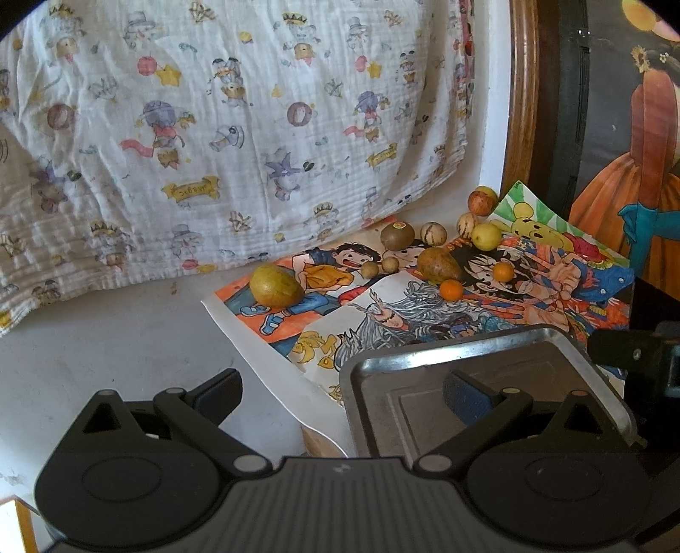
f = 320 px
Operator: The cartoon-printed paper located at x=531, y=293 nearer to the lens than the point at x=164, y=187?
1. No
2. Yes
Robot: 1
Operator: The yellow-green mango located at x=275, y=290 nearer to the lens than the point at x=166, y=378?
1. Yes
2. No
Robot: 1
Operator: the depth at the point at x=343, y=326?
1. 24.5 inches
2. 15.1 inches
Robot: 2
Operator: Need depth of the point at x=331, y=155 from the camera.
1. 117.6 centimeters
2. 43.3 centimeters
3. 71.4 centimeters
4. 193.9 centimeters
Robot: 2
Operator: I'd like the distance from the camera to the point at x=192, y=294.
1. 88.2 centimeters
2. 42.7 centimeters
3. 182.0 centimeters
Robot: 2
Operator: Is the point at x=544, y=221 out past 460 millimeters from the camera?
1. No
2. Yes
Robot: 2
